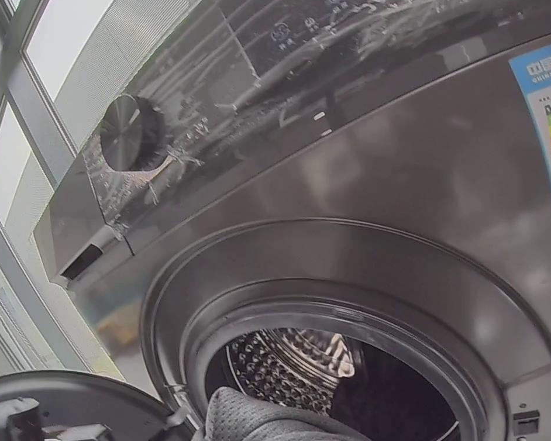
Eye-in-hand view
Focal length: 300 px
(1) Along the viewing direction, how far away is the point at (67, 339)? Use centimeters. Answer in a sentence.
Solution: As far as I can tell, the point at (67, 339) is 200.3cm from the camera.
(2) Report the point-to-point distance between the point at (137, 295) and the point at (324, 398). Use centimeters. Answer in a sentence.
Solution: The estimated distance from the point at (324, 398) to the point at (137, 295) is 42.6cm.
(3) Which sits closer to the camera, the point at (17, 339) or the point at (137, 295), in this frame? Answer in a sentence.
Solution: Looking at the point at (17, 339) and the point at (137, 295), what sits nearer the lens is the point at (137, 295).
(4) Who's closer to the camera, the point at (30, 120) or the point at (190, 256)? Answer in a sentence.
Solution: When the point at (30, 120) and the point at (190, 256) are compared by distance to the camera, the closer is the point at (190, 256).
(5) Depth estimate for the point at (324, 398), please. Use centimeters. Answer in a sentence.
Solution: The z-distance from the camera to the point at (324, 398) is 52.2cm.
